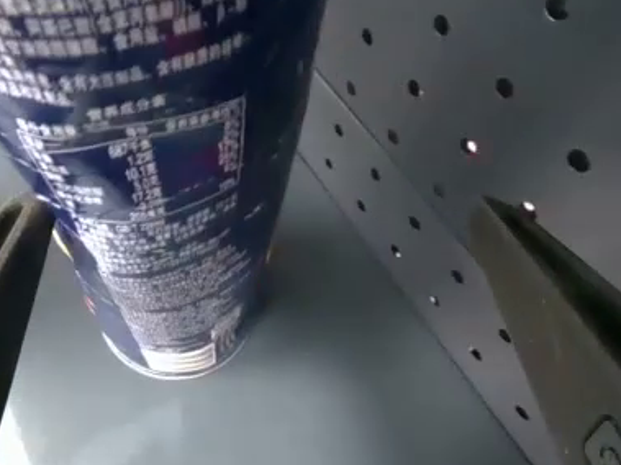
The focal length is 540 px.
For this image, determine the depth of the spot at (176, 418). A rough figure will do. about 22 cm
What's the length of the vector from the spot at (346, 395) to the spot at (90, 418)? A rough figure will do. about 11 cm
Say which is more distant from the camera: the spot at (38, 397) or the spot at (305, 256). the spot at (305, 256)
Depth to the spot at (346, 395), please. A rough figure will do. about 24 cm
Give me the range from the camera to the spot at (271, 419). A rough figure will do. about 23 cm
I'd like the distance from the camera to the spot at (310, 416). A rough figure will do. about 23 cm
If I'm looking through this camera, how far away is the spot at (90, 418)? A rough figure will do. about 22 cm
